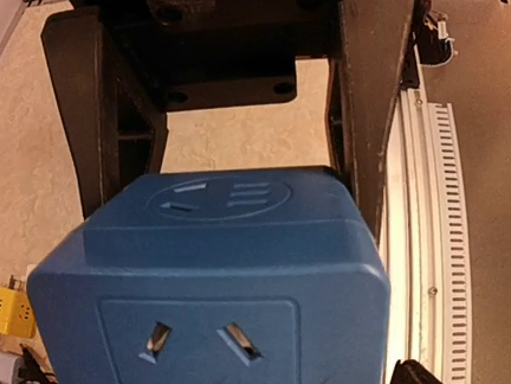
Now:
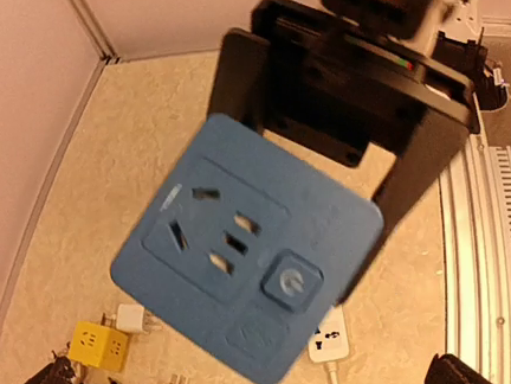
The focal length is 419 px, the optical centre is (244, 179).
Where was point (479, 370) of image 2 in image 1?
[409, 342]
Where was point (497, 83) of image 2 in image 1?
[441, 37]
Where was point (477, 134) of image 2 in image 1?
[415, 89]
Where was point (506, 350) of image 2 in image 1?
[439, 322]
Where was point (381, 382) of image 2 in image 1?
hidden
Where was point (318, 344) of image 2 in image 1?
hidden
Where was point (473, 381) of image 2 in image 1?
on the gripper
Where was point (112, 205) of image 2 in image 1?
[24, 157]
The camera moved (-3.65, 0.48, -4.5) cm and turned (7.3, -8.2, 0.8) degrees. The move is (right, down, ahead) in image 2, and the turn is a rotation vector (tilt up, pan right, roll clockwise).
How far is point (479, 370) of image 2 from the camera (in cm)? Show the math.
In image 1: (409, 342)
Lens distortion: too large to triangulate
Estimated depth ≈ 42.9 cm
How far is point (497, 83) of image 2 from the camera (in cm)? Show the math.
In image 1: (441, 37)
Lens distortion: too large to triangulate
Estimated depth ≈ 63.8 cm
